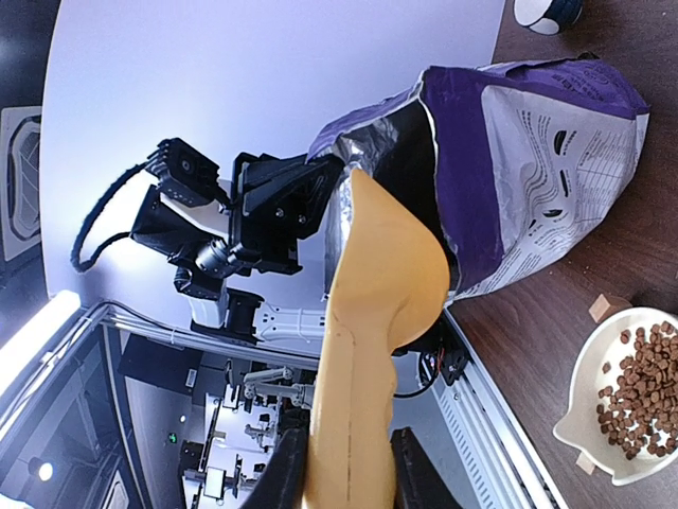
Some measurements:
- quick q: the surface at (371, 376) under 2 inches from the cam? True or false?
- false
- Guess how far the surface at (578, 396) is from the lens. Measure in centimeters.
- 24.4 centimeters
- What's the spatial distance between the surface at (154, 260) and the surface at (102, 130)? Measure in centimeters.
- 30.9 centimeters
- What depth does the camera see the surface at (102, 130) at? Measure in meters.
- 0.610 meters
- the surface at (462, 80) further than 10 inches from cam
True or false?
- false
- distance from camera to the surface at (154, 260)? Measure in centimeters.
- 72.6 centimeters
